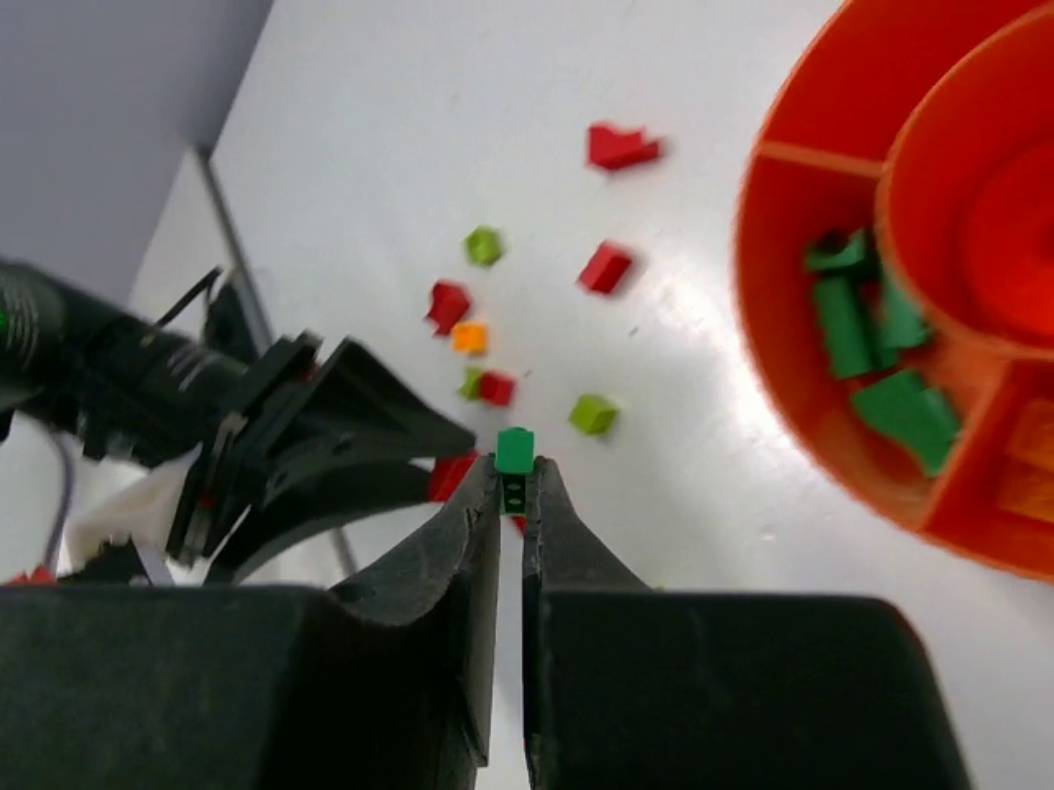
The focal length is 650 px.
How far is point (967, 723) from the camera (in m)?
0.214
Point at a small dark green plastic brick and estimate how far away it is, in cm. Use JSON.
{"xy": [514, 456], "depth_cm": 13.6}
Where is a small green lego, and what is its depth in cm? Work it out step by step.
Pixel: (595, 412)
Edge pixels: (577, 405), (610, 425)
Apparent size = sqrt((610 - 577)**2 + (425 - 405)**2) = 39 px
Actual size ~ 1.9 cm
Distance from the camera = focal length * actual size / apparent size = 650 * 1.9 / 39 = 31.7 cm
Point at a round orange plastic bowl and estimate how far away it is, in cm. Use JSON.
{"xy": [928, 147], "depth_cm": 13.2}
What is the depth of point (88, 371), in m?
0.249
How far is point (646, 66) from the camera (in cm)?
30.6
